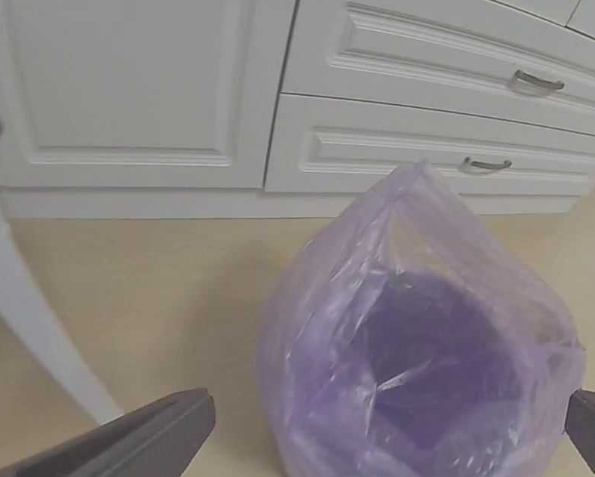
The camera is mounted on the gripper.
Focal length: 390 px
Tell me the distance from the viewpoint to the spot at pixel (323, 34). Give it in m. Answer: about 0.437 m
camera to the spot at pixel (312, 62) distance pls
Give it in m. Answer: about 0.467 m
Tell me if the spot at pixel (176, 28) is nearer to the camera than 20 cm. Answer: no
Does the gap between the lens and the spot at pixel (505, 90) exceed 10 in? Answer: yes
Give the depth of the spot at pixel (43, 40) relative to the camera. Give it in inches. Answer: about 15.5 in
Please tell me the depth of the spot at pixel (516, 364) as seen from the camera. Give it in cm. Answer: about 31.5 cm
